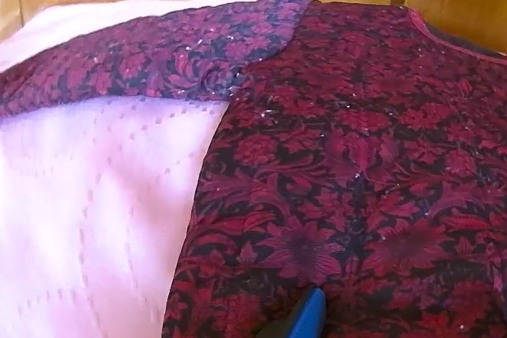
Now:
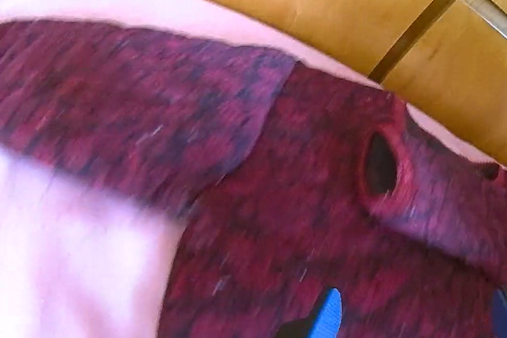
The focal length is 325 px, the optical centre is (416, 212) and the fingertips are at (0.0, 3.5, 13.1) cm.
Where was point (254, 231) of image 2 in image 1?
[296, 84]
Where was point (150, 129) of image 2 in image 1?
[192, 43]
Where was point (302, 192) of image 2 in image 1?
[338, 63]
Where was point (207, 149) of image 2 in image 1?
[245, 43]
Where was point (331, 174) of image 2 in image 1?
[362, 53]
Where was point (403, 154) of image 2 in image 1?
[428, 40]
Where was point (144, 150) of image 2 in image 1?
[191, 53]
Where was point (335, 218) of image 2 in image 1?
[373, 75]
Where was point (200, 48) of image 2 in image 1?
[224, 8]
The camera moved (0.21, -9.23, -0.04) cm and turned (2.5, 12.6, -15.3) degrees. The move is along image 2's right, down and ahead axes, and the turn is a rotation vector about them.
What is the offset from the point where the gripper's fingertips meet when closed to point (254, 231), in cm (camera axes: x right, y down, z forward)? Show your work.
Match in image 1: (296, 84)
Lens distortion: too large to triangulate
Depth by eye ~ 14.9 cm
Right of the camera ~ -8.2 cm
Down from the camera ~ 1.0 cm
Offset = (right, down, depth) - fingertips = (-8.2, 1.0, 14.9) - (0.0, 3.5, 13.1) = (-8.2, -2.5, 1.8) cm
Would the fingertips close on that exact spot? no
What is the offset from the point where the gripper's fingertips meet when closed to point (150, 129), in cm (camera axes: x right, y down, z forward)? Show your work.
Match in image 1: (192, 43)
Lens distortion: too large to triangulate
Depth by eye ~ 12.3 cm
Right of the camera ~ -14.0 cm
Down from the camera ~ -4.3 cm
Offset = (right, down, depth) - fingertips = (-14.0, -4.3, 12.3) - (0.0, 3.5, 13.1) = (-14.0, -7.8, -0.8) cm
Would the fingertips close on that exact spot? no
